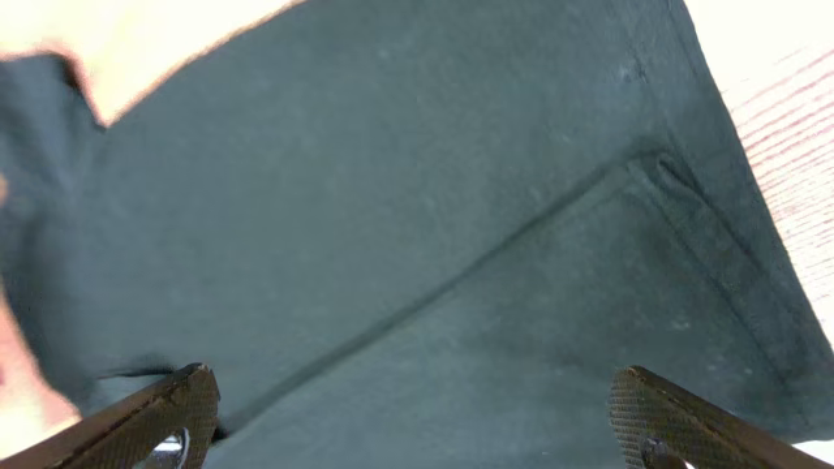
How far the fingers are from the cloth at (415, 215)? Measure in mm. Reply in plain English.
Right now, the cloth is 162 millimeters from the gripper tips.

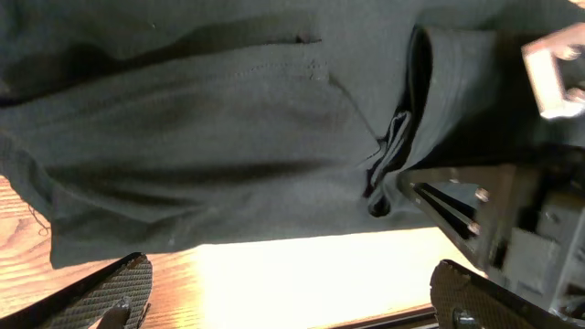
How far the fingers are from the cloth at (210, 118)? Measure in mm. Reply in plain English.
Right now, the cloth is 102 millimeters from the gripper tips.

